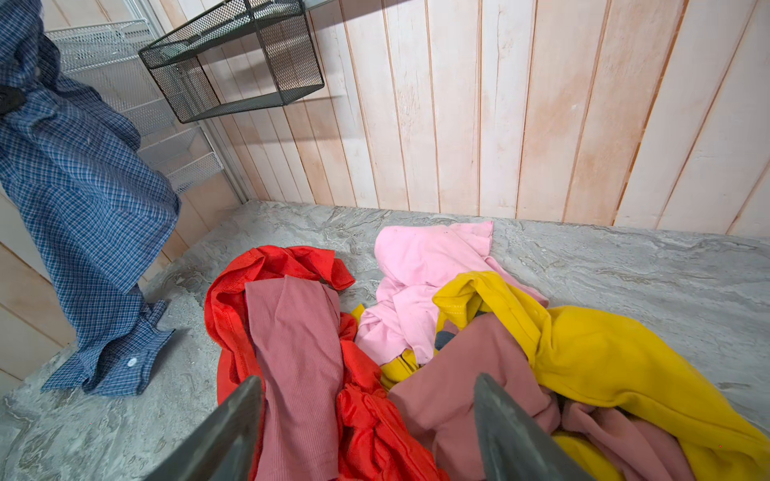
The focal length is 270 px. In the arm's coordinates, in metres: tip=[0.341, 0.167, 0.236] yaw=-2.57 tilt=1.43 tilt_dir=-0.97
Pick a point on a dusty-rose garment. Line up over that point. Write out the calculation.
Dusty-rose garment: at (431, 398)
Where the gripper would land: below the picture
Error right in the picture ~ 0.021 m
Error up in the picture ~ 0.071 m
Picture right, in the arm's axes = (cos(yaw), sin(yaw)) = (cos(-2.57), sin(-2.57)) = (-0.841, -0.541)
Picture up, in the arm's axes = (-sin(yaw), cos(yaw)) = (0.541, -0.841)
Move = error right * picture right + error up * picture up = 0.021 * (-0.841, -0.541) + 0.071 * (0.541, -0.841) = (0.021, -0.071) m
New position = tip + move = (0.341, 0.167) + (0.021, -0.071) = (0.362, 0.096) m
Distance to move = sqrt(0.021**2 + (-0.071)**2) = 0.074 m
Already lined up (within 0.02 m)? 0.074 >= 0.02, so no
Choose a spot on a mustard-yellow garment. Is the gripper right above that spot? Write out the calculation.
Mustard-yellow garment: at (597, 358)
Where the gripper would land: below the picture
Error right in the picture ~ 0.156 m
Error up in the picture ~ 0.072 m
Picture right, in the arm's axes = (cos(yaw), sin(yaw)) = (cos(-2.57), sin(-2.57)) = (-0.841, -0.541)
Picture up, in the arm's axes = (-sin(yaw), cos(yaw)) = (0.541, -0.841)
Move = error right * picture right + error up * picture up = 0.156 * (-0.841, -0.541) + 0.072 * (0.541, -0.841) = (-0.092, -0.145) m
New position = tip + move = (0.341, 0.167) + (-0.092, -0.145) = (0.249, 0.022) m
Distance to move = sqrt((-0.092)**2 + (-0.145)**2) = 0.172 m
Lined up (within 0.02 m)? 0.172 >= 0.02, so no
